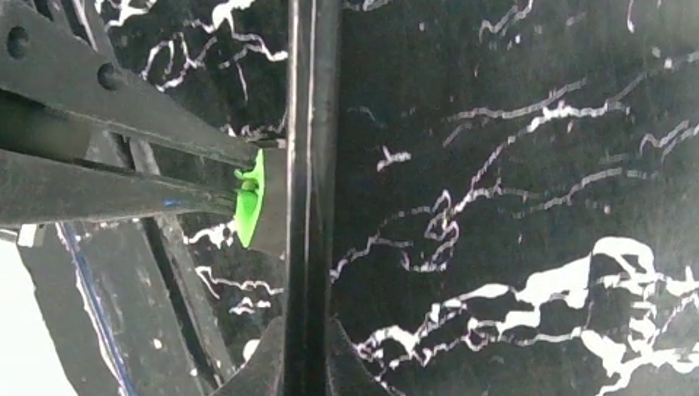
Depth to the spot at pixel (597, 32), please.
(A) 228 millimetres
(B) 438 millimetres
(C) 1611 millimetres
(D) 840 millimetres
(A) 228 millimetres
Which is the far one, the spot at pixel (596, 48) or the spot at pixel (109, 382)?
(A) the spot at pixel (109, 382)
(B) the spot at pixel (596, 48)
(A) the spot at pixel (109, 382)
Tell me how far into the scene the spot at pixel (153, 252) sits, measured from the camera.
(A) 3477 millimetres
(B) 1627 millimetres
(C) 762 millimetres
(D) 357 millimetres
(D) 357 millimetres
